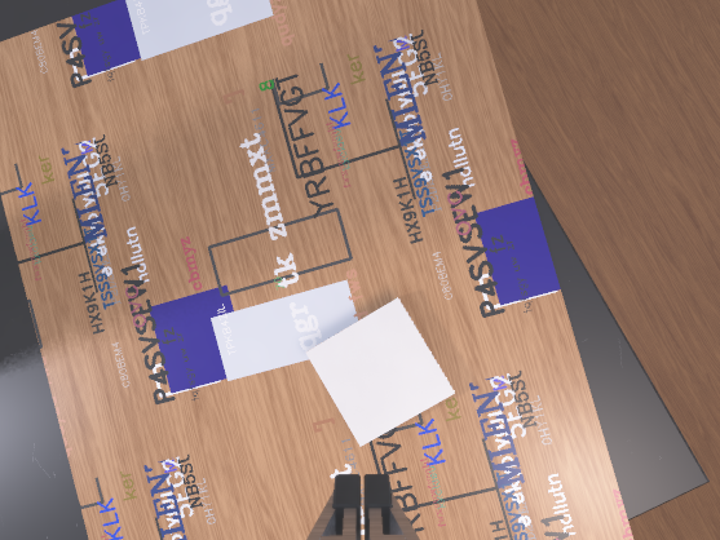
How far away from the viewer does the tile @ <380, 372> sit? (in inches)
13.8 in.
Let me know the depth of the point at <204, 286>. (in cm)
37.3 cm.
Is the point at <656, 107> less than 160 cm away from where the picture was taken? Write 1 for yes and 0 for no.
1
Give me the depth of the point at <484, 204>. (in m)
0.351 m.
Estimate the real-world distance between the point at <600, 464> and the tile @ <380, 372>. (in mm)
160 mm.
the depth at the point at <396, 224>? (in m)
0.357 m.
